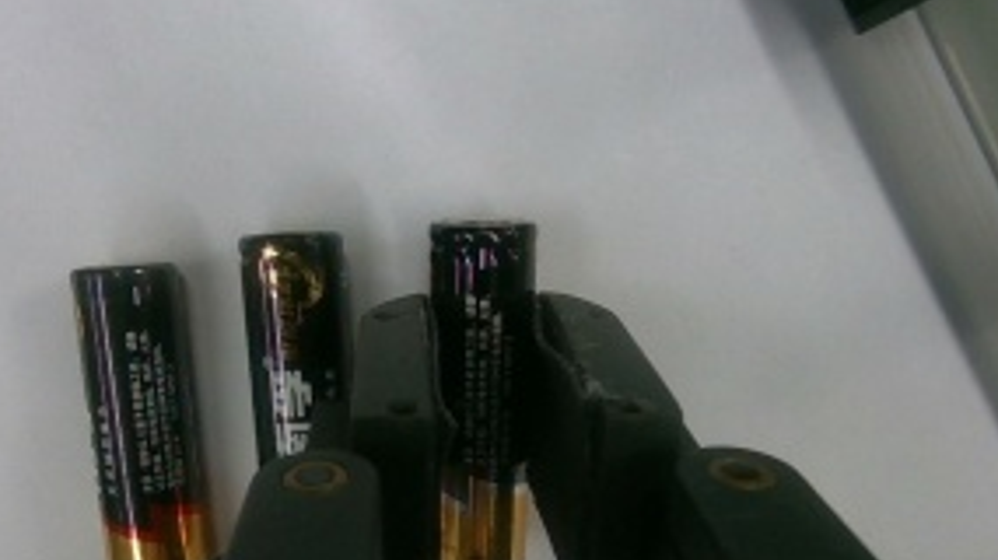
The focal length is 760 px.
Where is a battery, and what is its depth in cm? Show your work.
Location: (131, 299)
Edges: (93, 437), (197, 425)
Apparent span = √((197 - 93)² + (437 - 425)²) = 105 px
Physical span ≈ 1.4 cm
Depth = focal length · physical span / apparent span = 760 · 1.4 / 105 = 10.1 cm
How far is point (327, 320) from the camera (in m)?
0.10
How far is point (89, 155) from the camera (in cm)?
11.1
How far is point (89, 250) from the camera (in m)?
0.11
